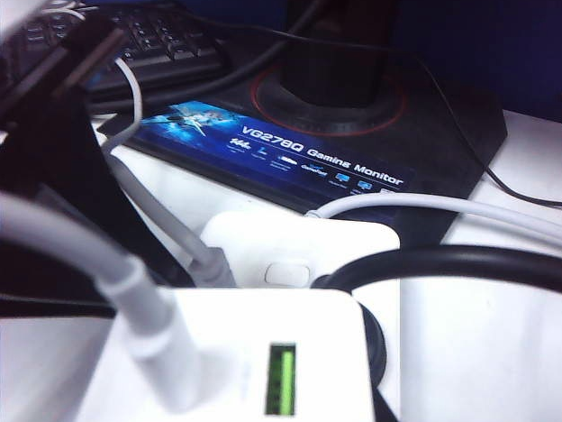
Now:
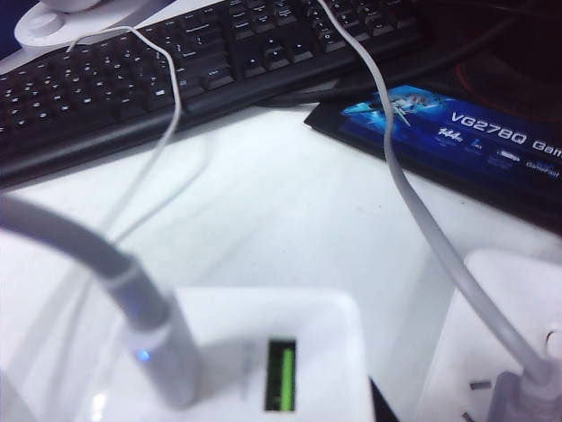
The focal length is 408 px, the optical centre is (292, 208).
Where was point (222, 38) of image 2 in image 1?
[12, 48]
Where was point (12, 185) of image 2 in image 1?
out of view
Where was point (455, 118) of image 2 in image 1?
[245, 131]
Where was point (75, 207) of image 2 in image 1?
out of view
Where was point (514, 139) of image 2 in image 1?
[293, 147]
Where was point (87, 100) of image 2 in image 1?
out of view
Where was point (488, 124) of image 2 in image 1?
[273, 136]
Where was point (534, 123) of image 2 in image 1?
[310, 136]
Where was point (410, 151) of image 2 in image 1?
[202, 157]
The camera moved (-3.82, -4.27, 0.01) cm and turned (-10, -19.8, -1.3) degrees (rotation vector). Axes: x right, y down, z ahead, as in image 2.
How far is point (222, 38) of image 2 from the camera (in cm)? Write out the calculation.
Same point in image 1: (12, 48)
Lens distortion: small
Corrected for the turn = (12, 48) rotated by (10, 19.8, 1.3) degrees = (176, -13)
Disparity in y = -13 - 38 = -51 px
Pixels from centre = -13 - 208 = -221 px
Depth = (focal length * move down - pixels from centre * move ahead) / disparity = (408 * (-4.27) - (-221) * 0.01) / (-51) = (-1742.16 - (-2.21)) / (-51) = -1739.95 / (-51) = 34.1 cm
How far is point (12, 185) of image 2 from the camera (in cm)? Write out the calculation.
Same point in image 1: out of view, so can't triangulate
Depth by eye: about 32.6 cm
